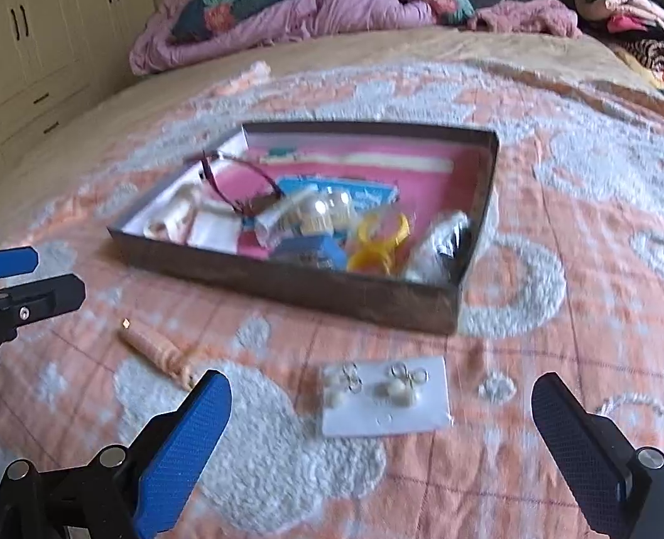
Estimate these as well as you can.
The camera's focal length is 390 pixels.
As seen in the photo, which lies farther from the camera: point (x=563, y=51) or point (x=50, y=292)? Point (x=563, y=51)
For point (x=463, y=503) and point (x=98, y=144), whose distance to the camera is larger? Point (x=98, y=144)
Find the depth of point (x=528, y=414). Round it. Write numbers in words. Sixteen centimetres
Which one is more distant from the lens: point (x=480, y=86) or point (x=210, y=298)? Point (x=480, y=86)
